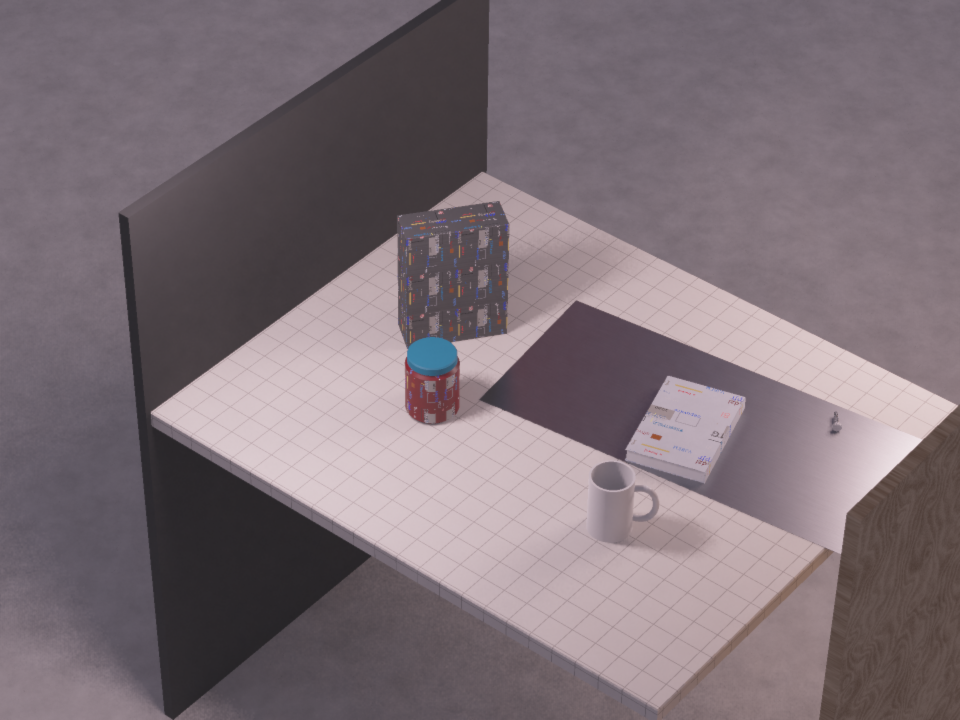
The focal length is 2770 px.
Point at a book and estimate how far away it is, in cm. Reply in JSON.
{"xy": [685, 429], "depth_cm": 413.4}
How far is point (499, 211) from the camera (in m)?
4.219
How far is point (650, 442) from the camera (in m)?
4.111
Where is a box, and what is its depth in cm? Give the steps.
Pixel: (453, 273)
Edges: (398, 275), (507, 274)
Span in the image = √((507 − 398)² + (275 − 274)²) = 109 px
Actual span ≈ 16.9 cm
Depth = focal length × actual span ÷ span in the image = 2770 × 16.9 ÷ 109 = 429.5 cm
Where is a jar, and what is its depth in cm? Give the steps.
Pixel: (432, 380)
Edges: (432, 337), (432, 423)
Span in the image = 423 − 337 = 86 px
Actual span ≈ 13.0 cm
Depth = focal length × actual span ÷ span in the image = 2770 × 13.0 ÷ 86 = 418.7 cm
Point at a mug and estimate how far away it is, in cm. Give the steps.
Pixel: (614, 501)
Edges: (621, 540), (625, 463)
Span in the image = √((625 − 621)² + (540 − 463)²) = 77 px
Actual span ≈ 11.1 cm
Depth = focal length × actual span ÷ span in the image = 2770 × 11.1 ÷ 77 = 399.3 cm
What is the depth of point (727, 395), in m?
4.194
